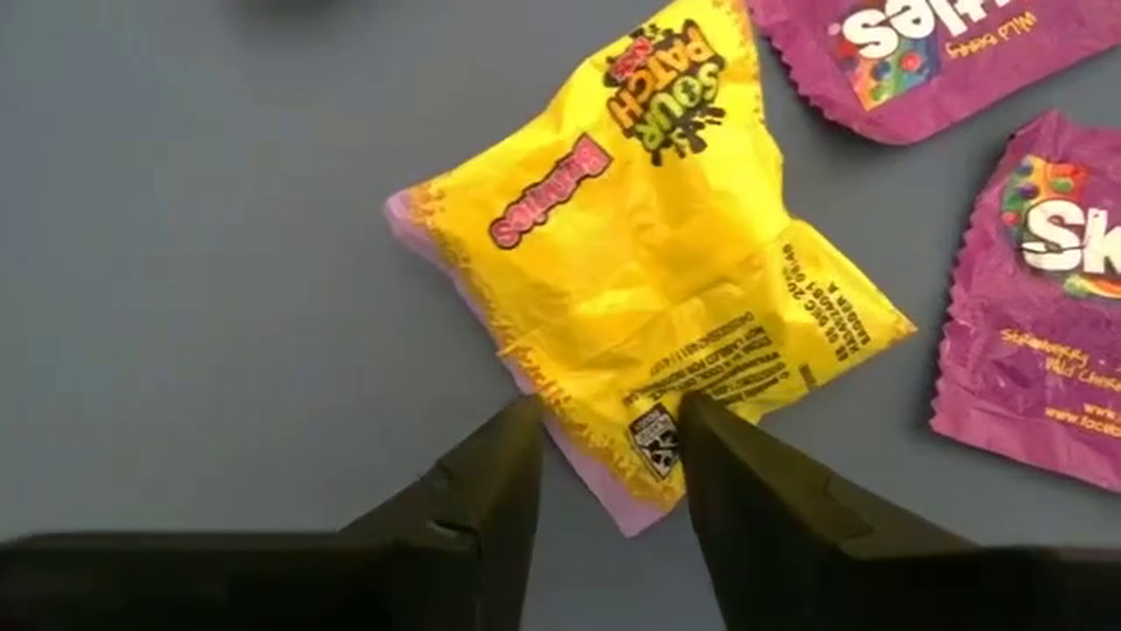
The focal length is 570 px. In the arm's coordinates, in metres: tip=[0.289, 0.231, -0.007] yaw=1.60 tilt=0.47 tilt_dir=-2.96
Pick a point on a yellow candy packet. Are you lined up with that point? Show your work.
Yellow candy packet: at (655, 290)
Spot straight below the gripper: (619, 414)
Gap right in the picture: about 0.007 m
Gap up in the picture: about 0.022 m
Picture right, in the arm's axes = (cos(yaw), sin(yaw)) = (cos(1.60), sin(1.60)) = (-0.029, 1.000)
Picture up, in the arm's axes = (-sin(yaw), cos(yaw)) = (-1.000, -0.029)
Move = gap right * picture right + gap up * picture up = 0.007 * (-0.029, 1.000) + 0.022 * (-1.000, -0.029) = (-0.022, 0.006) m
Target = tip + move = (0.289, 0.231) + (-0.022, 0.006) = (0.267, 0.237) m
Length of the move = sqrt((-0.022)^2 + 0.006^2) = 0.023 m
Lined up (within 0.02 m)? 0.023 >= 0.02, so no
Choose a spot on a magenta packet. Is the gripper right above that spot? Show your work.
Magenta packet: at (1029, 351)
Spot straight below the gripper: (619, 414)
Gap right in the picture: about 0.080 m
Gap up in the picture: about 0.013 m
Picture right, in the arm's axes = (cos(yaw), sin(yaw)) = (cos(1.60), sin(1.60)) = (-0.029, 1.000)
Picture up, in the arm's axes = (-sin(yaw), cos(yaw)) = (-1.000, -0.029)
Move = gap right * picture right + gap up * picture up = 0.080 * (-0.029, 1.000) + 0.013 * (-1.000, -0.029) = (-0.015, 0.080) m
Target = tip + move = (0.289, 0.231) + (-0.015, 0.080) = (0.274, 0.311) m
Length of the move = sqrt((-0.015)^2 + 0.080^2) = 0.081 m
Lined up (within 0.02 m)? 0.081 >= 0.02, so no
